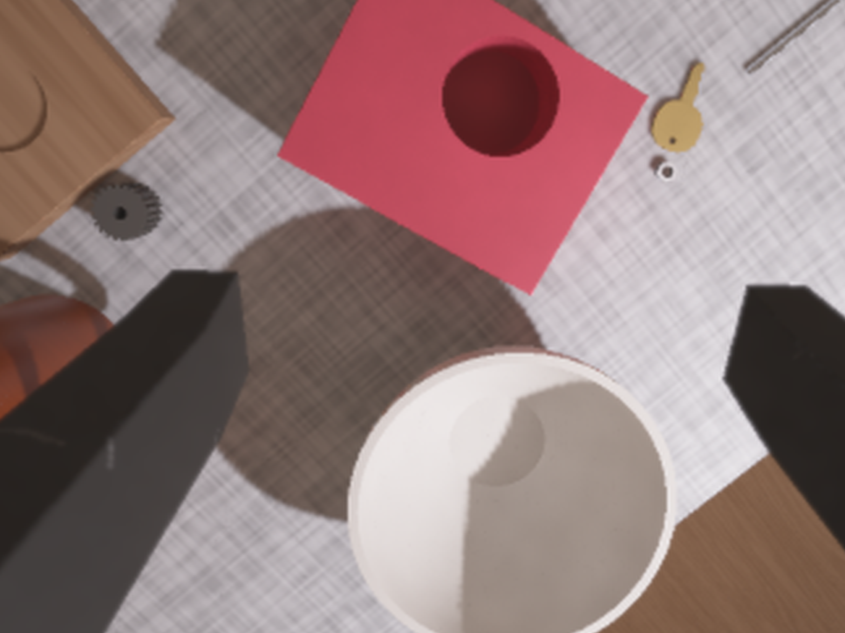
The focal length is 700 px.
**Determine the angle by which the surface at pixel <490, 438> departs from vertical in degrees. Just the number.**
90

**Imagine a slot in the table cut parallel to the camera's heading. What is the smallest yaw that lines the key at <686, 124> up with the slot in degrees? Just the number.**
19

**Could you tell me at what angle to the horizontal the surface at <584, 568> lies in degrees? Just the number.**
67

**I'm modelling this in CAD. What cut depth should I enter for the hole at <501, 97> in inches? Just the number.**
2.1

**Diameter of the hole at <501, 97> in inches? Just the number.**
2.0

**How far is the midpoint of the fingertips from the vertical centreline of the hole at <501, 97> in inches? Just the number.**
2.0

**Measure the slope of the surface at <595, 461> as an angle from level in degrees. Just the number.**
51

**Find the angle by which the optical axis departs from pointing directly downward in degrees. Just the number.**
14

